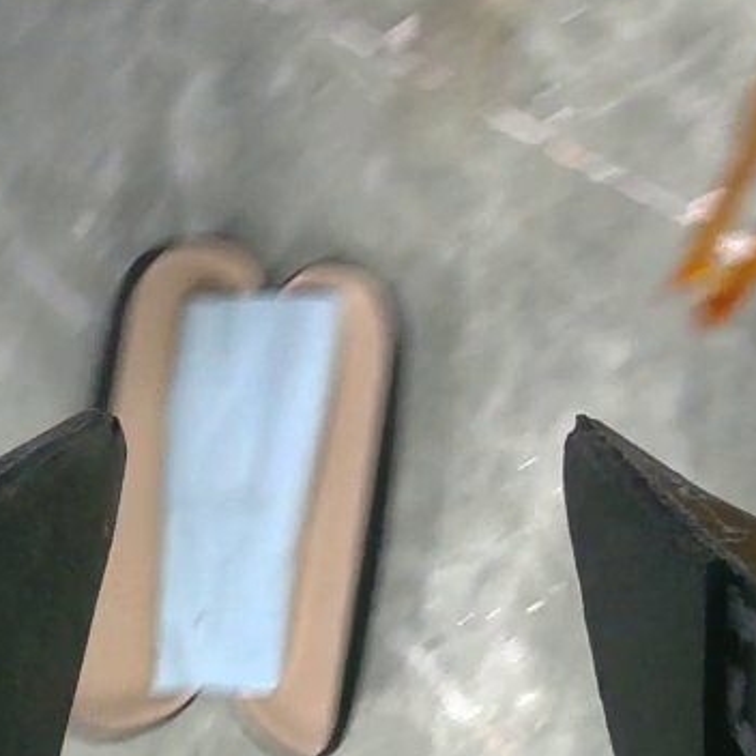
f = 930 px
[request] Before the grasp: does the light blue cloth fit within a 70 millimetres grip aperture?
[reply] yes
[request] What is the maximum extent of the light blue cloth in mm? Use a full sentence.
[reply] The estimate for the length of the light blue cloth is 137 millimetres.
